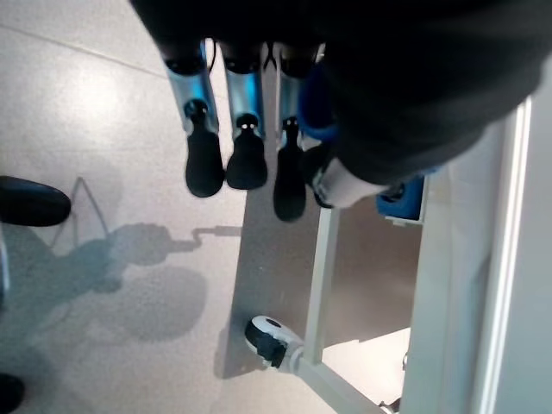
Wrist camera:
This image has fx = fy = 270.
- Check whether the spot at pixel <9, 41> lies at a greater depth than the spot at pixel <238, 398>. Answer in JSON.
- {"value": false}
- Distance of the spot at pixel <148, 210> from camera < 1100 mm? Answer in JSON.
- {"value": true}
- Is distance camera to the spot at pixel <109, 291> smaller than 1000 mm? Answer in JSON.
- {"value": true}
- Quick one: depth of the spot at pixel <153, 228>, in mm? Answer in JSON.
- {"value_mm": 539}
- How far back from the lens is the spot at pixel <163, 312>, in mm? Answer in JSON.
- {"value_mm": 560}
